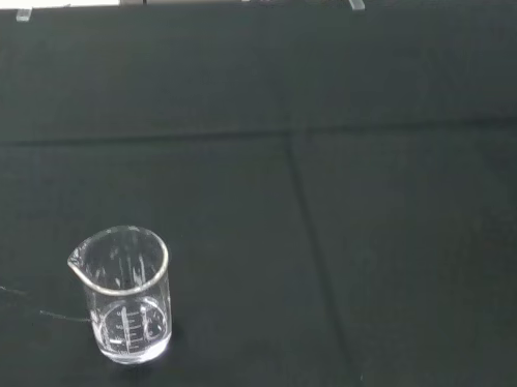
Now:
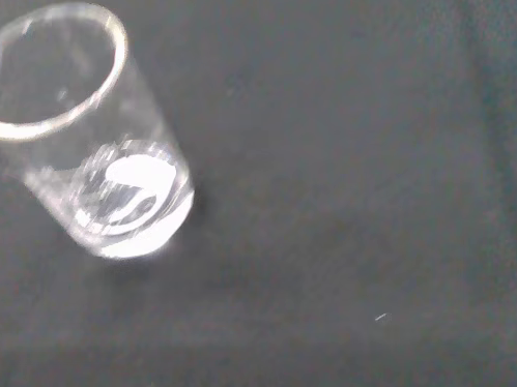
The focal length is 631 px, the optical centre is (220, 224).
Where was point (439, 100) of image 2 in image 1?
[300, 285]
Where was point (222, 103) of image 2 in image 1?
[181, 276]
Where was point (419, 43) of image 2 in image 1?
[287, 252]
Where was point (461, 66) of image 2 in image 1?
[310, 267]
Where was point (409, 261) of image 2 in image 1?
[291, 369]
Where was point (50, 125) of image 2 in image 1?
[131, 292]
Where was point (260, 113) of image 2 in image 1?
[204, 284]
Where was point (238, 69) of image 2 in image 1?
[188, 256]
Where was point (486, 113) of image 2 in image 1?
[323, 293]
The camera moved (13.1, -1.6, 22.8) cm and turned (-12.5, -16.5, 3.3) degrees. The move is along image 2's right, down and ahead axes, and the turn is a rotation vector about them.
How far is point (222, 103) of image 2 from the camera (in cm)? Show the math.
In image 1: (181, 276)
Lens distortion: small
With the camera's turn undone = (181, 276) rotated by (12.5, 16.5, -3.3) degrees = (365, 133)
Disparity in x = 365 - 222 = 143 px
Pixels from centre = 365 - 220 = 145 px
Depth = (focal length * move right - pixels from centre * move ahead) / disparity = (631 * 13.1 - 145 * 22.8) / 143 = (8266.1 - 3306) / 143 = 4960.1 / 143 = 34.7 cm
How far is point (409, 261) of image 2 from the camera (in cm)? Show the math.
In image 1: (291, 369)
Lens distortion: small
With the camera's turn undone = (291, 369) rotated by (12.5, 16.5, -3.3) degrees = (488, 224)
Disparity in x = 488 - 409 = 79 px
Pixels from centre = 488 - 220 = 268 px
Depth = (focal length * move right - pixels from centre * move ahead) / disparity = (631 * 13.1 - 268 * 22.8) / 79 = (8266.1 - 6110.4) / 79 = 2155.7 / 79 = 27.3 cm
